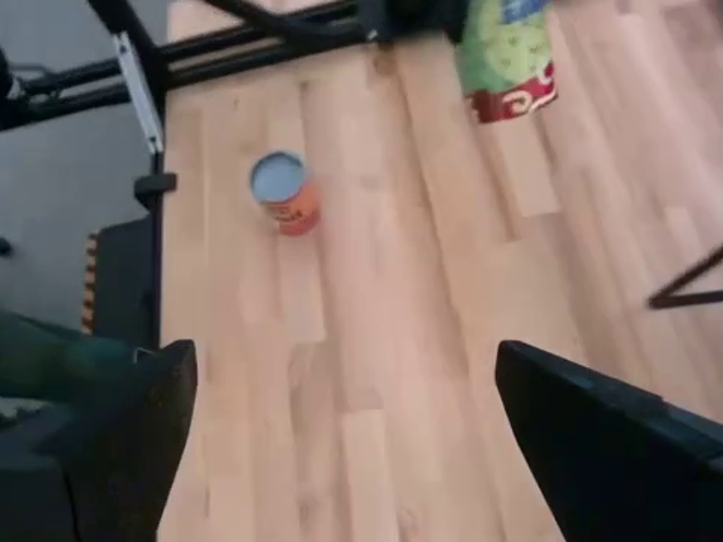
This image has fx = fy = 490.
forward reach from the gripper tips to the can at (283, 187) - 0.424 m.
the can at (283, 187) lateral side vs the fingertips - Left.
